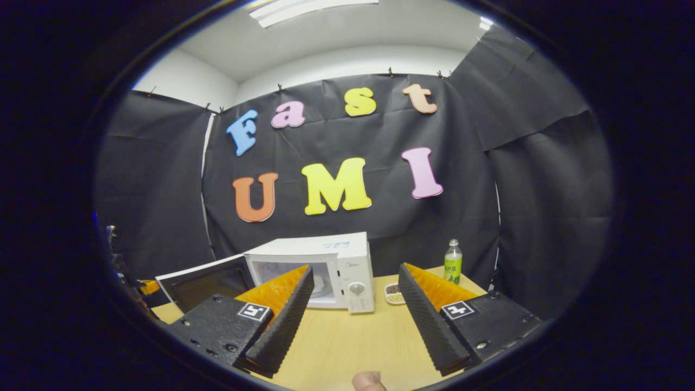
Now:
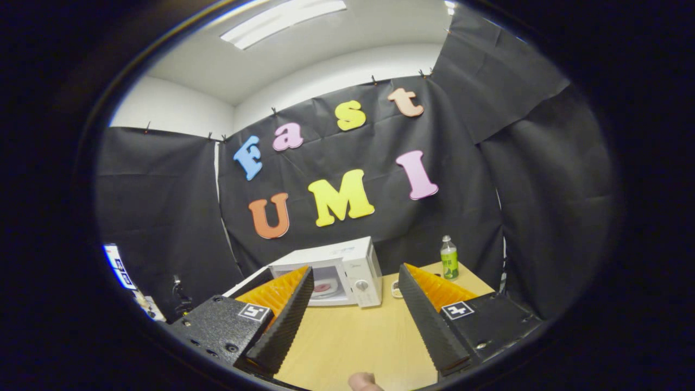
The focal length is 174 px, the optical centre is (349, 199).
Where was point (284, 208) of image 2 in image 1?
[272, 190]
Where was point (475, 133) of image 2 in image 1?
[486, 140]
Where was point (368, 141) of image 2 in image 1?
[375, 131]
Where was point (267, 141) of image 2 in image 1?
[266, 117]
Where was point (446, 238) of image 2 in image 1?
[453, 242]
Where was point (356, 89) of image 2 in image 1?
[370, 78]
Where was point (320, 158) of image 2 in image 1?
[320, 141]
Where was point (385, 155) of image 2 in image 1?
[390, 148]
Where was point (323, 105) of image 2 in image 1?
[333, 88]
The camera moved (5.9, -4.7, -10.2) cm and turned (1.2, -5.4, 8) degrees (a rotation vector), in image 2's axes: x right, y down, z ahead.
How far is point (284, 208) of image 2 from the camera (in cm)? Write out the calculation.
In image 1: (272, 190)
Lens distortion: small
Corrected for the turn = (272, 190) rotated by (-1.2, 5.4, -8) degrees = (291, 203)
Parallax in x = 291 − 284 = 7 px, too small to triangulate
Depth ≈ 109.7 cm
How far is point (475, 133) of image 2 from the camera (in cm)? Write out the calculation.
In image 1: (486, 140)
Lens distortion: too large to triangulate
Depth ≈ 77.1 cm
